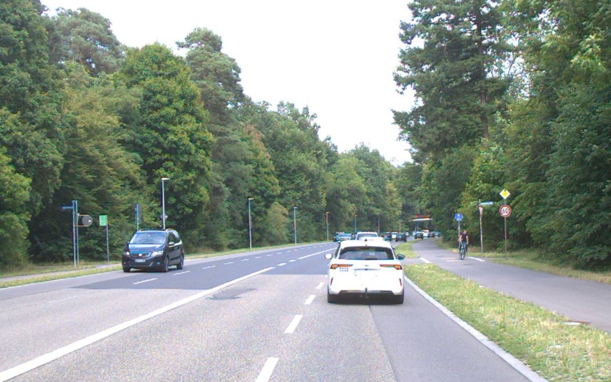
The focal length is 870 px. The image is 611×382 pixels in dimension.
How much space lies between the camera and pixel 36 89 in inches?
1779

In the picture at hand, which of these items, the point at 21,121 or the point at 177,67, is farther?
the point at 177,67

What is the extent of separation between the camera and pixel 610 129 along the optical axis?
3216cm

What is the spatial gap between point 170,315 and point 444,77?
170 feet

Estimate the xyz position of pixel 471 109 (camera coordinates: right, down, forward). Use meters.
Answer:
(13.20, -6.16, 69.37)

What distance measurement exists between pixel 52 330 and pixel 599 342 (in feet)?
27.8

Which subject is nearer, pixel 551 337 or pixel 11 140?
pixel 551 337

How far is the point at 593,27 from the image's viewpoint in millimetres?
22003

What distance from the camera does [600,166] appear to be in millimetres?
33295

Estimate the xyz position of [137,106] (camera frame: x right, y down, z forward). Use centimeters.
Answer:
(-1218, -585, 6404)

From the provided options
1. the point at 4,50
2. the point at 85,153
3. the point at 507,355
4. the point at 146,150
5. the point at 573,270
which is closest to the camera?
the point at 507,355

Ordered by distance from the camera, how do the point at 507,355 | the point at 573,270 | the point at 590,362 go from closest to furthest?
the point at 590,362, the point at 507,355, the point at 573,270

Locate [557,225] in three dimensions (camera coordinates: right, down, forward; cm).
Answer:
(1034, 135, 3564)

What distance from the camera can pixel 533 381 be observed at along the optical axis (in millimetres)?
9207

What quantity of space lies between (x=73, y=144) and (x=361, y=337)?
43145 millimetres

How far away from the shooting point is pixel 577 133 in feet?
108

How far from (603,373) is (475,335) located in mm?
4298

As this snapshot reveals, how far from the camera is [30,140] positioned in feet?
138

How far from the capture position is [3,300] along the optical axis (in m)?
21.1

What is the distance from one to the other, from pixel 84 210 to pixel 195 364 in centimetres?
4795

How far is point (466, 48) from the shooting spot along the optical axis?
70529 mm

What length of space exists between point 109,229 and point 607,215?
119 ft
